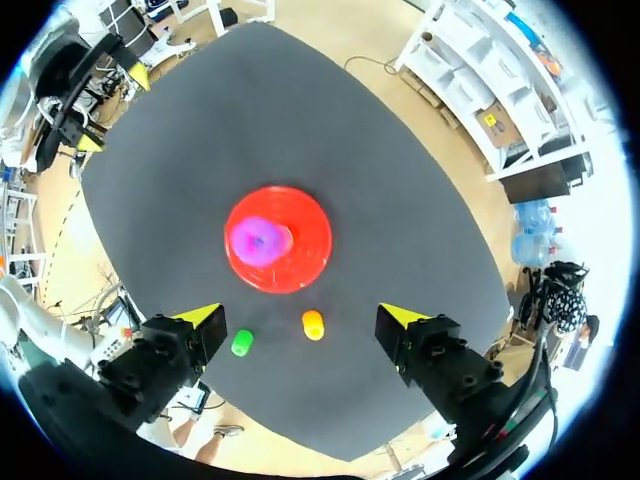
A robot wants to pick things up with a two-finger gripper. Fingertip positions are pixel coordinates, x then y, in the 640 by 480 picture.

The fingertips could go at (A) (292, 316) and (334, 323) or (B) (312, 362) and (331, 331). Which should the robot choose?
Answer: A

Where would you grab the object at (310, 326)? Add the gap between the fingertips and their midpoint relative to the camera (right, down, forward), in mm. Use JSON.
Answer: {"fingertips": [[297, 326], [328, 320]], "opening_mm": 50, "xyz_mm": [8, 144, 319]}

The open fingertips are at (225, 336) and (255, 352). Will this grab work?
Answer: Yes

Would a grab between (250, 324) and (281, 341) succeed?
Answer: No

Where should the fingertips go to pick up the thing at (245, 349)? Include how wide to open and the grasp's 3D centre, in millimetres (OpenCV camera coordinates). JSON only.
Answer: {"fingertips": [[223, 341], [263, 342]], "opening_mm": 72, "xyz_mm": [-108, 181, 309]}

